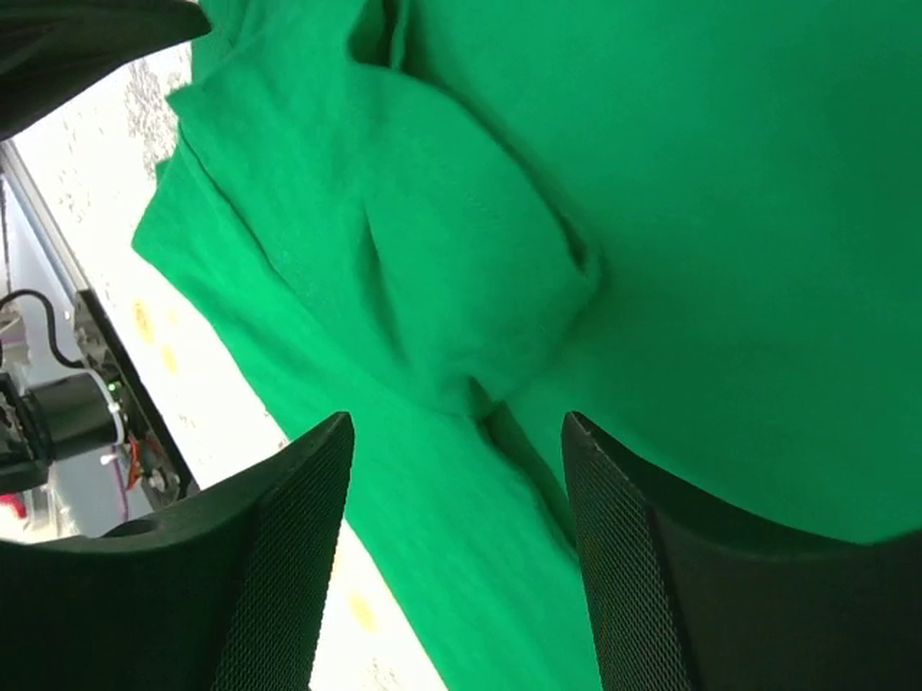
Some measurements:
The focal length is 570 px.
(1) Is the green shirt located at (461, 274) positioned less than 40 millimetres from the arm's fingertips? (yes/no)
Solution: No.
